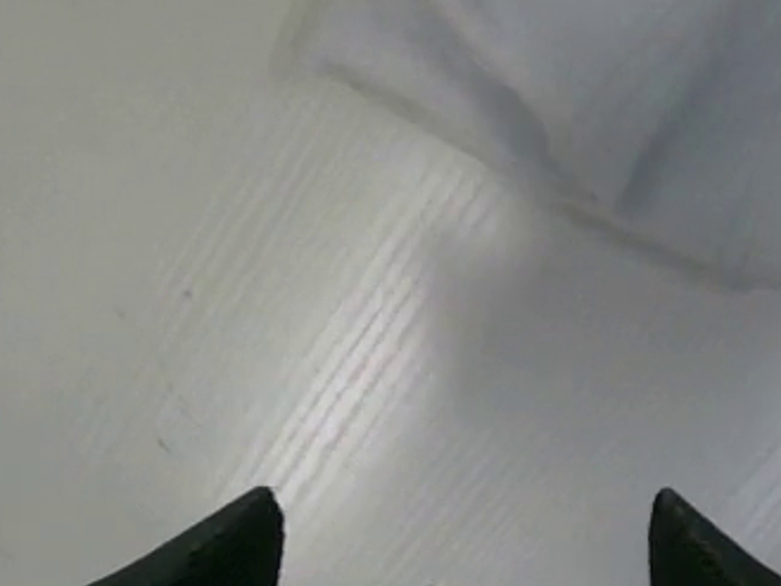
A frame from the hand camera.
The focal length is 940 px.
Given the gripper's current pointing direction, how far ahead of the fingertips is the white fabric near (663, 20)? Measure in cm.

Roughly 17.4 centimeters ahead of the tips.

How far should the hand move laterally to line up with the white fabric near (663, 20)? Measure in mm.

53 millimeters to the right, roughly.

